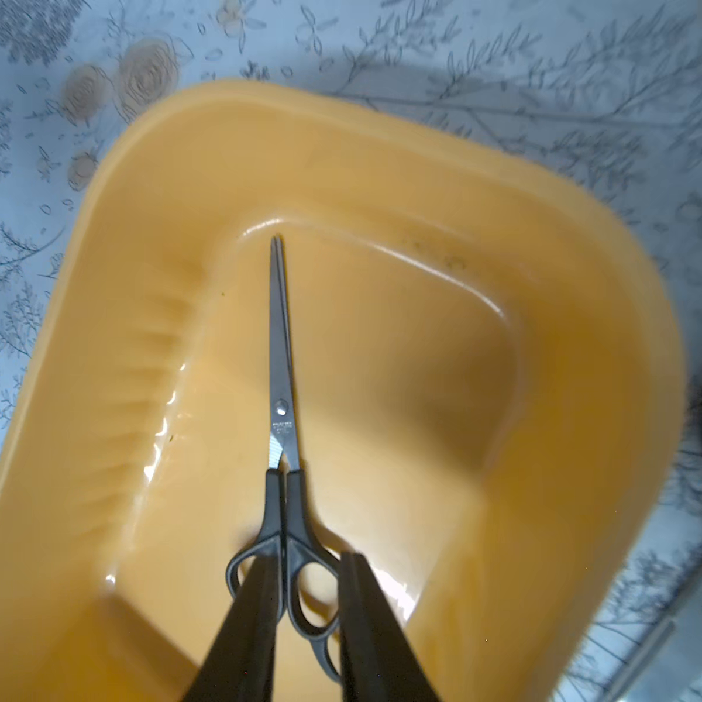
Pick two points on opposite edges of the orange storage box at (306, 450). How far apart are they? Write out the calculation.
Actual size ≈ 16.5 cm
Edge pixels: (30, 365), (627, 549)
Size in pixels = √((627 − 30)² + (549 − 365)²) = 625 px
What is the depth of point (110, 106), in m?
0.20
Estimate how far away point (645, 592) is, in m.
0.13
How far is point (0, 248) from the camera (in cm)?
23.1
